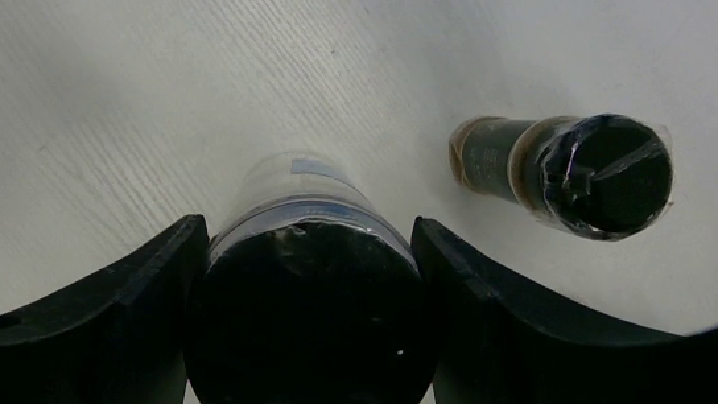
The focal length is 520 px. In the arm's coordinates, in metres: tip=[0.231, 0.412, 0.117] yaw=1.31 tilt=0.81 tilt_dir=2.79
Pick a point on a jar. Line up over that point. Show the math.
Jar: pixel (306, 330)
Going straight down, the gripper lands at: (308, 227)
Error right in the image ≈ -0.003 m
Error up in the image ≈ -0.012 m
Image right, in the arm's axes = (cos(yaw), sin(yaw)) = (cos(1.31), sin(1.31)) = (0.258, 0.966)
Image up, in the arm's axes = (-sin(yaw), cos(yaw)) = (-0.966, 0.258)
Move = error right · image right + error up · image up = -0.003 · (0.258, 0.966) + (-0.012) · (-0.966, 0.258) = (0.011, -0.006) m
Target = tip + move = (0.231, 0.412) + (0.011, -0.006) = (0.242, 0.406) m
Distance to move = √(0.011² + (-0.006)²) = 0.013 m
Lined up before moving (within 0.02 m)? 0.013 < 0.02, so yes
